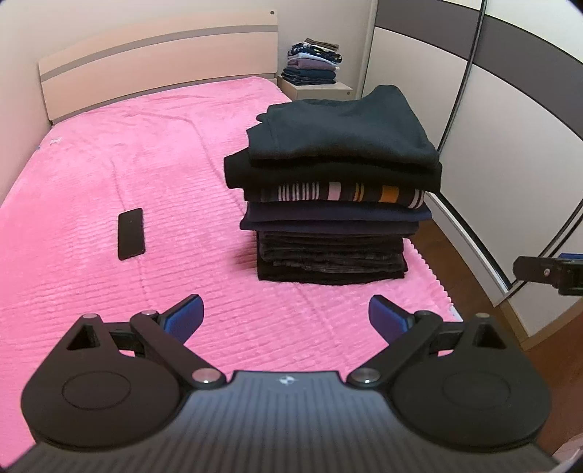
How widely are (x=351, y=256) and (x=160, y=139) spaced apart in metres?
0.84

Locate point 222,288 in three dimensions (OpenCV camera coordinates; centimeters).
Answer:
(-13.9, 9.7, 54.8)

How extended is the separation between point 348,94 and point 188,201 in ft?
4.58

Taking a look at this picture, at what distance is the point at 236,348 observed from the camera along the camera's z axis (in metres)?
0.47

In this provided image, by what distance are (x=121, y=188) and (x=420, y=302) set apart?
888mm

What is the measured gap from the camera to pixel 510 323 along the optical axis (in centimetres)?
103.1

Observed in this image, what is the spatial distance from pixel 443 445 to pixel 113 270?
0.67 m

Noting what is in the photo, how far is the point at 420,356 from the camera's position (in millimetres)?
72

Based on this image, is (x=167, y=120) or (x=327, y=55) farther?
(x=327, y=55)

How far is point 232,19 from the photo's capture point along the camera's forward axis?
3.871ft

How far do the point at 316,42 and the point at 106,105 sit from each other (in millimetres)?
1335

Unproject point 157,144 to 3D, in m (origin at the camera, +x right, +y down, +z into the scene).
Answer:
(-0.492, -0.364, 0.889)

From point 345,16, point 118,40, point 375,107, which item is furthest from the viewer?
point 345,16

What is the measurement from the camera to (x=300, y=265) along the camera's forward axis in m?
0.56

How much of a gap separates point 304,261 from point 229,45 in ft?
4.80

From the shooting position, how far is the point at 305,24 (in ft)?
4.46

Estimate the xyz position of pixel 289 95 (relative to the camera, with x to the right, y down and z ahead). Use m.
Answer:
(0.003, -0.884, 1.480)

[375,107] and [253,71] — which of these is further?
[253,71]

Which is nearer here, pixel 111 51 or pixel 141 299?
pixel 141 299

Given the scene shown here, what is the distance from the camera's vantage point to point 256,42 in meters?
1.33

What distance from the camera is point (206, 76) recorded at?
4.478ft

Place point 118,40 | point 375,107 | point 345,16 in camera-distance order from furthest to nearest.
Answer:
point 345,16 > point 118,40 > point 375,107

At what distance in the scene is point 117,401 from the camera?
0.05m
